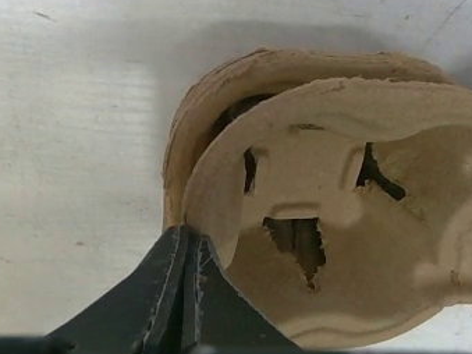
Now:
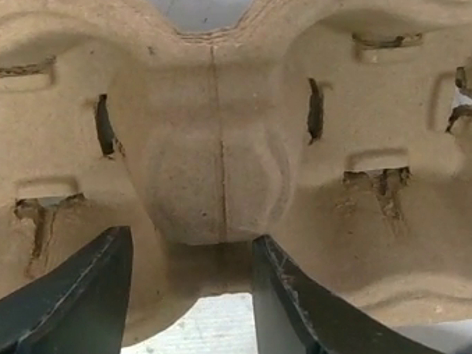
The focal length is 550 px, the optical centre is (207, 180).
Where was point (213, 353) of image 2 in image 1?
hidden
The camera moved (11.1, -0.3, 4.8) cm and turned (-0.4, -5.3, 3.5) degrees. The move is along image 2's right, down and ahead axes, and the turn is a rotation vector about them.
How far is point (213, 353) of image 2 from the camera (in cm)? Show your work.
In image 1: hidden, so can't triangulate
Estimated depth: about 23.3 cm
